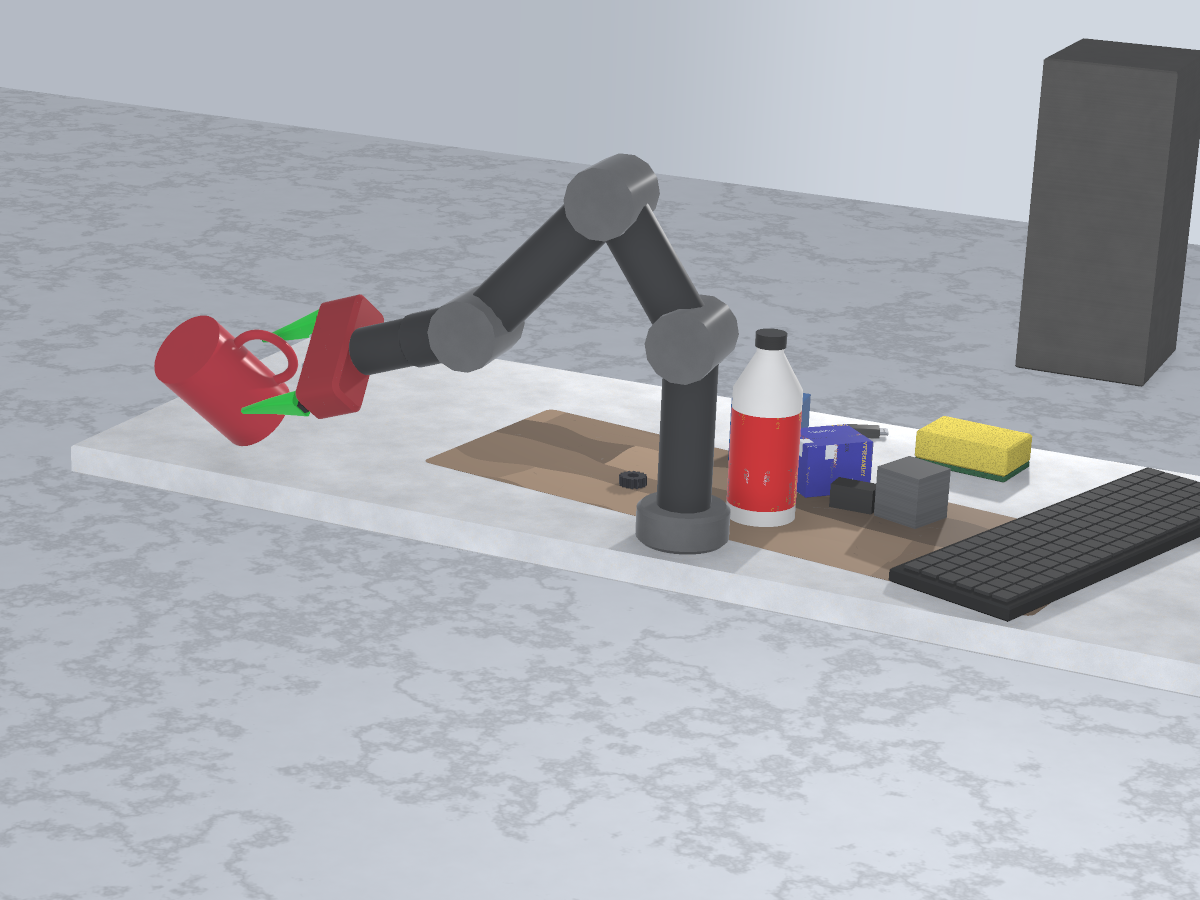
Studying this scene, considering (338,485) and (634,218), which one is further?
(338,485)

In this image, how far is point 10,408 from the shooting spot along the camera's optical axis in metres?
5.054

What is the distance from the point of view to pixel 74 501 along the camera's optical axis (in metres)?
4.551

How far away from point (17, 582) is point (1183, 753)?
1895mm

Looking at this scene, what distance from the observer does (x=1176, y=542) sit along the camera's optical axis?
7.802 ft

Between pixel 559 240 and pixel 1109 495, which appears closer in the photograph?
pixel 559 240

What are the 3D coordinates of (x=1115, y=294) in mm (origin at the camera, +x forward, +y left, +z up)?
(5465, -1119, 337)

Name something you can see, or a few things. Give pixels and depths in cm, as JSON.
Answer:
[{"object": "mug", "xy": [223, 376], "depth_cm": 243.1}, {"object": "bottle", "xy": [765, 436], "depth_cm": 236.6}]

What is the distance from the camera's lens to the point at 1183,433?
17.030 feet

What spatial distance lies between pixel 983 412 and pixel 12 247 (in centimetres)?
252.5

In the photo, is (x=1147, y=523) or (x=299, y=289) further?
(x=299, y=289)

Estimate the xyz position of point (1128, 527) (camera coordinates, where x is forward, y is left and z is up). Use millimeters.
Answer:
(2382, -500, -73)

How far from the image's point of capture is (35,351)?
214.15 inches

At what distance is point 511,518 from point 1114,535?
0.567 meters

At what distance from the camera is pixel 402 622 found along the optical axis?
406.8cm

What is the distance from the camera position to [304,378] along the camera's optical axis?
237.7 cm

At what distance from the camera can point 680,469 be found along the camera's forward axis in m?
2.306

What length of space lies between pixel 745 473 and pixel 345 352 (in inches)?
15.53
